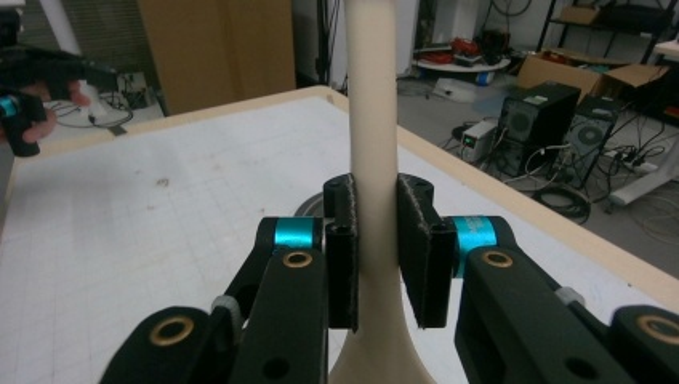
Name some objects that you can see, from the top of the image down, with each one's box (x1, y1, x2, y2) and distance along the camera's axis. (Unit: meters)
- brown cardboard panel: [138, 0, 295, 114]; 1.820 m
- black metal shelf: [536, 0, 677, 64]; 2.211 m
- open cardboard box: [517, 48, 668, 99]; 2.051 m
- brown cardboard panel: [546, 48, 629, 67]; 2.409 m
- brown cardboard panel: [517, 56, 601, 99]; 2.361 m
- brown cardboard panel: [605, 64, 668, 88]; 2.034 m
- brown cardboard panel: [589, 75, 626, 99]; 2.071 m
- black computer tower: [496, 82, 580, 176]; 1.489 m
- black computer tower: [552, 96, 621, 189]; 1.413 m
- white power supply box: [460, 122, 496, 163]; 1.658 m
- round metal object: [295, 192, 323, 218]; 0.416 m
- round metal object: [482, 251, 512, 267]; 0.077 m
- round metal object: [283, 251, 312, 269]; 0.081 m
- round metal object: [149, 315, 194, 347]; 0.059 m

